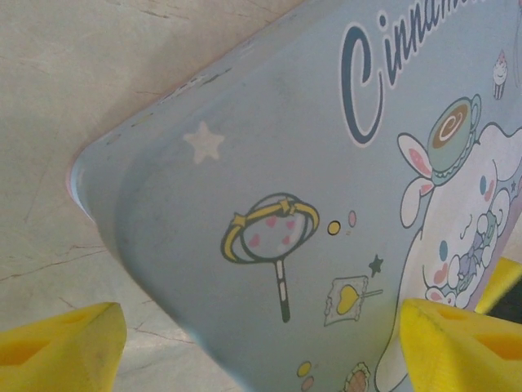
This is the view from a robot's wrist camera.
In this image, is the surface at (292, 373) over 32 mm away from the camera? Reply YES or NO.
YES
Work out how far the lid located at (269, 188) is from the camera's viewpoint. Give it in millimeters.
71
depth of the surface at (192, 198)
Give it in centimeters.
6.5
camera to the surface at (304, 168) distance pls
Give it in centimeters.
7.5
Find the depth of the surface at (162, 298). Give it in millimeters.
66
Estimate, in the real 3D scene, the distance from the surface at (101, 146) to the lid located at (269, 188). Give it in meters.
0.059
